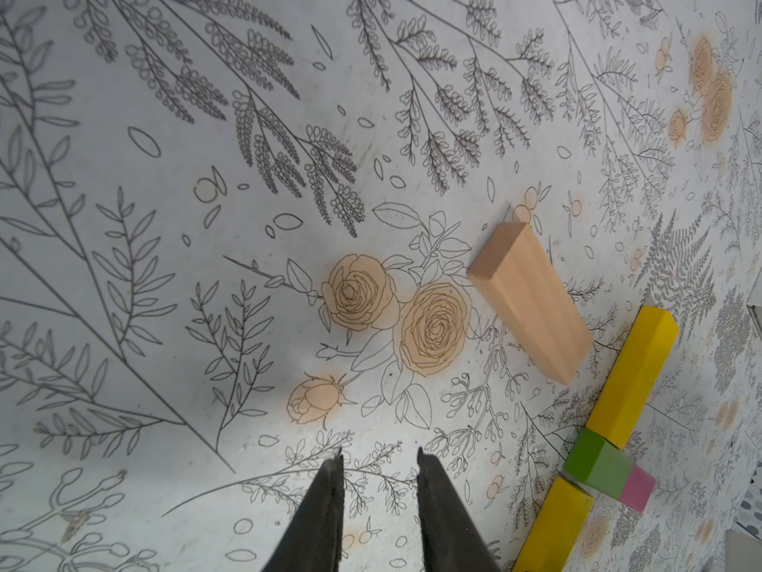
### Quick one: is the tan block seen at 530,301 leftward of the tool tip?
No

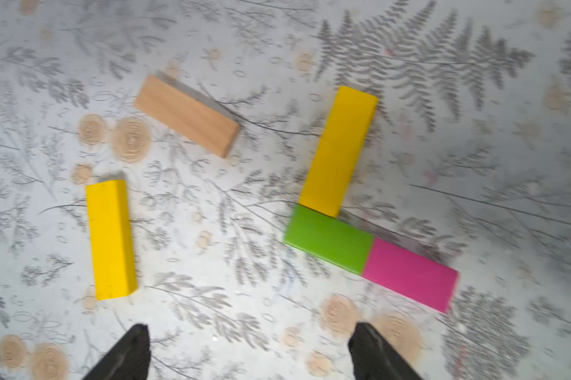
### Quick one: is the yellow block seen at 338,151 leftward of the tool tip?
No

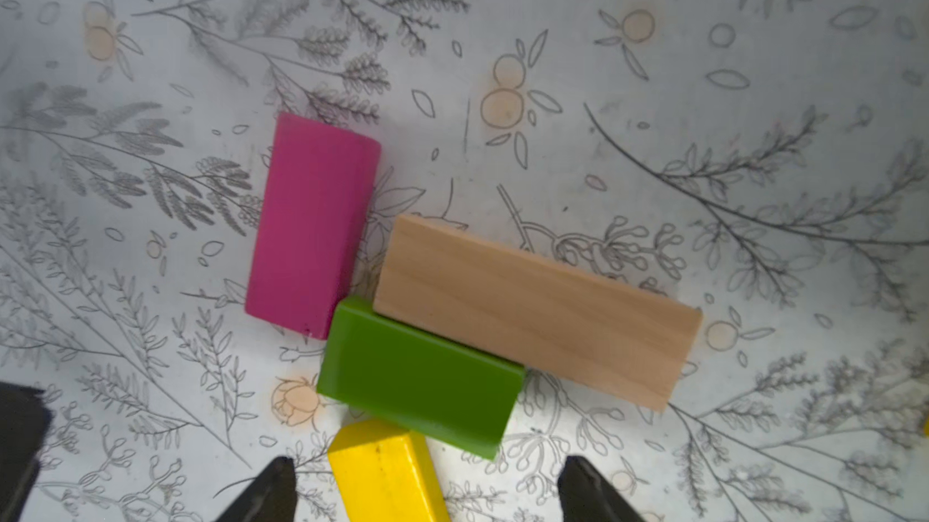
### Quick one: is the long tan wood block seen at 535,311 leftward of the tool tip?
No

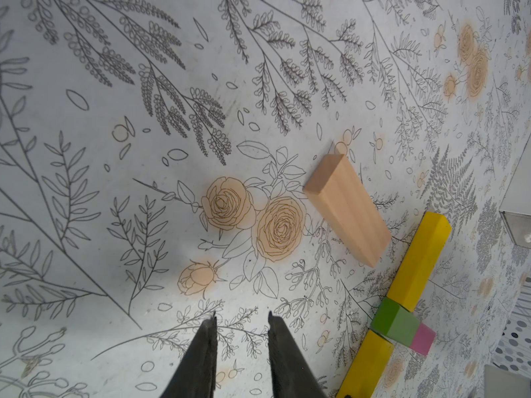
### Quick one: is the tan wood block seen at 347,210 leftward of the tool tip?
No

